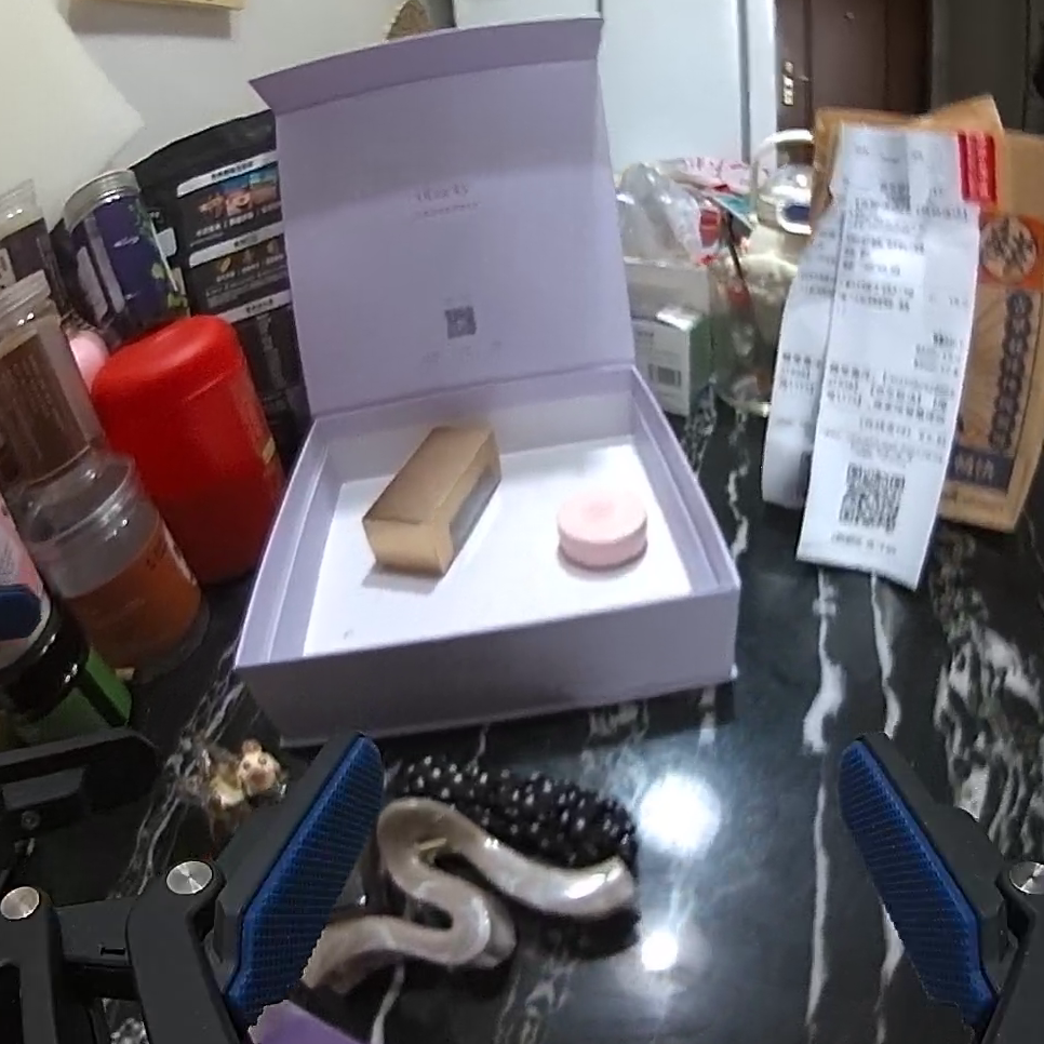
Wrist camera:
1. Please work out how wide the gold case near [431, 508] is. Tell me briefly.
In reality, the gold case near [431, 508] is 5.5 cm wide.
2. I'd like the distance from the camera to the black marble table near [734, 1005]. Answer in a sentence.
The camera sees the black marble table near [734, 1005] at a depth of 19.1 cm.
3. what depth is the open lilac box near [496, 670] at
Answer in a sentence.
From the lens, the open lilac box near [496, 670] is about 27.3 cm away.
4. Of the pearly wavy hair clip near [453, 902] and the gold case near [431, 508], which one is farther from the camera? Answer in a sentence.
Between the gold case near [431, 508] and the pearly wavy hair clip near [453, 902], the greater distance from the camera belongs to the gold case.
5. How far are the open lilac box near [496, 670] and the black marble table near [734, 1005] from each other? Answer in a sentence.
In the real scene, the open lilac box near [496, 670] and the black marble table near [734, 1005] are separated by 16.4 cm, point to point.
